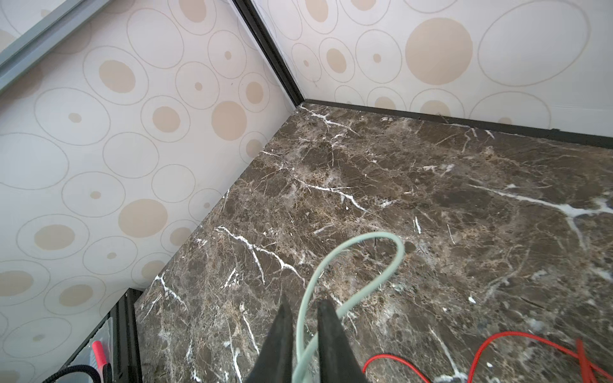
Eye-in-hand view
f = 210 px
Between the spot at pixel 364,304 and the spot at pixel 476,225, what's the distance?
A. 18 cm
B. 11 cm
A. 18 cm
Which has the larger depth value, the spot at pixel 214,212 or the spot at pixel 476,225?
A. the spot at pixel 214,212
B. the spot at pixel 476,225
A. the spot at pixel 214,212
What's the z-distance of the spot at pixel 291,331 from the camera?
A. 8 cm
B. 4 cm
A. 8 cm
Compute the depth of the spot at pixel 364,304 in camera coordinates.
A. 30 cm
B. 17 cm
A. 30 cm
